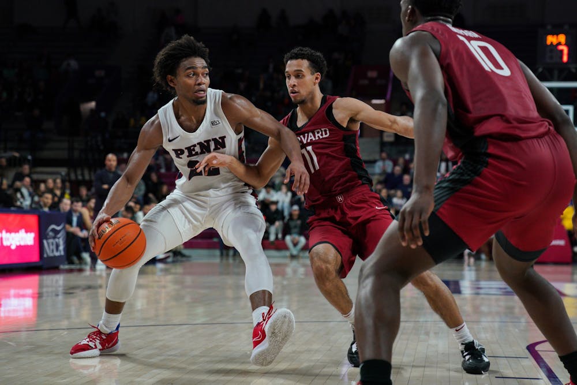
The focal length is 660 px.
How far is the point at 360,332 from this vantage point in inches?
95.0

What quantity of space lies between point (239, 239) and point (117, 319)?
3.43 ft

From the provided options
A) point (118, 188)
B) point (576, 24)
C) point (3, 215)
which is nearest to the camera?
point (118, 188)

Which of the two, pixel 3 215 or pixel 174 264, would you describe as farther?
pixel 174 264

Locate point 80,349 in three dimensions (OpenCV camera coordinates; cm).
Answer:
(-135, 102, 428)

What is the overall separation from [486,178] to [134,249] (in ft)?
7.94

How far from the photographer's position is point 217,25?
2625cm

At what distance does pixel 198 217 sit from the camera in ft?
14.6

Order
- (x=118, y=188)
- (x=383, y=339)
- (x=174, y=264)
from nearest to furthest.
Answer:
(x=383, y=339), (x=118, y=188), (x=174, y=264)

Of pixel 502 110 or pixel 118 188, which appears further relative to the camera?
pixel 118 188

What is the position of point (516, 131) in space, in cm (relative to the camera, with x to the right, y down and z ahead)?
(87, -23, 253)

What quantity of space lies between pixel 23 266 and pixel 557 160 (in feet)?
33.8

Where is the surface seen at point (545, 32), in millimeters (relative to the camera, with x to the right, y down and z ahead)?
(5765, -3585, 14797)

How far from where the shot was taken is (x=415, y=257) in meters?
2.46

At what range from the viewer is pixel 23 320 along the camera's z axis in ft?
19.4

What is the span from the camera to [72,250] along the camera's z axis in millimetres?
12867

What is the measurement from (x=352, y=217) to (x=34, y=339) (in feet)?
8.46

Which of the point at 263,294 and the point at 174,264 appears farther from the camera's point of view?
the point at 174,264

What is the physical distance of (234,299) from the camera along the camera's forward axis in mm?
7621

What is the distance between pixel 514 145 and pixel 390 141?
17.1m

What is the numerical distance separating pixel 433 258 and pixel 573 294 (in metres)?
6.71

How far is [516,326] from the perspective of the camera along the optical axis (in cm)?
557

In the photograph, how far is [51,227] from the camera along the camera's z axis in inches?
473
